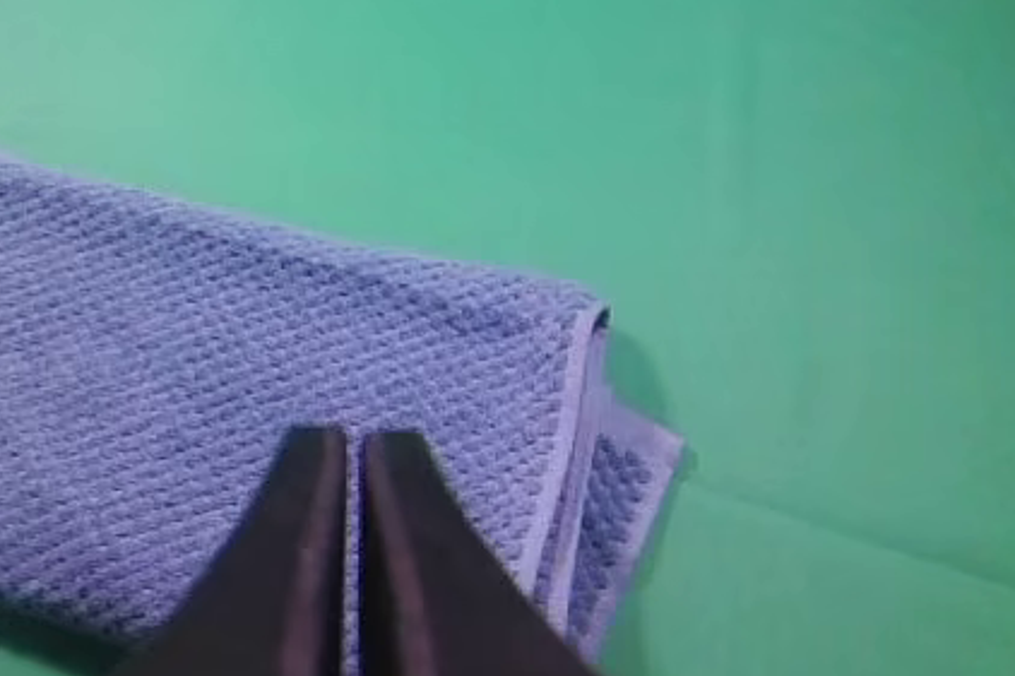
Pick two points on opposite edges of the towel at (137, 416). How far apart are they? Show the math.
Real size: about 18.1 cm
Opposite edges: (86, 629), (188, 206)
Size in the image = sqrt((188 - 86)^2 + (629 - 206)^2) = 435 px
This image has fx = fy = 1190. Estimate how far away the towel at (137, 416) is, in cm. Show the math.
Depth = focal length * real size / size in the image = 1190 * 18.1 / 435 = 49.5 cm
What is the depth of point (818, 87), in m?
0.575
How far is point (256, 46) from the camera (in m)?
0.626
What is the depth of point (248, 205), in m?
0.567
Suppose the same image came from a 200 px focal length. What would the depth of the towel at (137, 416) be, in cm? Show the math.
Depth = focal length * real size / size in the image = 200 * 18.1 / 435 = 8.3 cm
